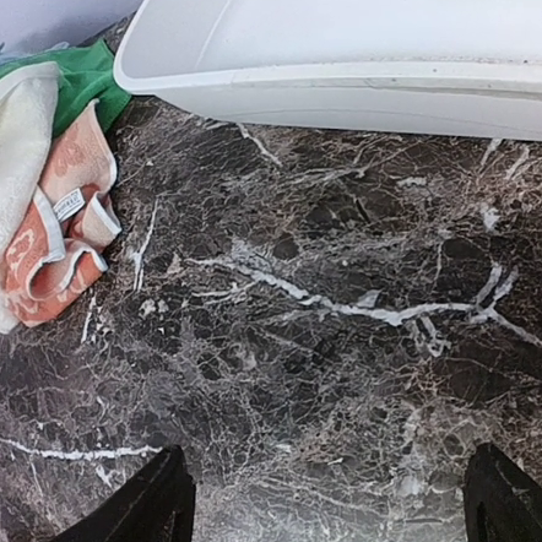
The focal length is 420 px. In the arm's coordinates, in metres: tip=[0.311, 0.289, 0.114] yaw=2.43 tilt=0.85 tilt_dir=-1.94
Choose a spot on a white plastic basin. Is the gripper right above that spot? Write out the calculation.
White plastic basin: pixel (326, 44)
Spot straight below the gripper: (409, 435)
Offset right in the picture: about -0.037 m
Offset up in the picture: about 0.252 m
Picture right, in the arm's axes = (cos(yaw), sin(yaw)) = (cos(2.43), sin(2.43)) = (-0.757, 0.653)
Picture up, in the arm's axes = (-sin(yaw), cos(yaw)) = (-0.653, -0.757)
Move = offset right * picture right + offset up * picture up = -0.037 * (-0.757, 0.653) + 0.252 * (-0.653, -0.757) = (-0.137, -0.215) m
Target = tip + move = (0.311, 0.289) + (-0.137, -0.215) = (0.174, 0.074) m
Distance to move = sqrt((-0.137)^2 + (-0.215)^2) = 0.255 m
Lined up (within 0.02 m)? 0.255 >= 0.02, so no
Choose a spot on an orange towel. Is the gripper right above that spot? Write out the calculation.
Orange towel: pixel (70, 225)
Spot straight below the gripper: (409, 435)
Offset right in the picture: about -0.262 m
Offset up in the picture: about 0.146 m
Picture right, in the arm's axes = (cos(yaw), sin(yaw)) = (cos(2.43), sin(2.43)) = (-0.757, 0.653)
Picture up, in the arm's axes = (-sin(yaw), cos(yaw)) = (-0.653, -0.757)
Move = offset right * picture right + offset up * picture up = -0.262 * (-0.757, 0.653) + 0.146 * (-0.653, -0.757) = (0.103, -0.282) m
Target = tip + move = (0.311, 0.289) + (0.103, -0.282) = (0.414, 0.007) m
Distance to move = sqrt(0.103^2 + (-0.282)^2) = 0.300 m
Lined up (within 0.02 m)? 0.300 >= 0.02, so no
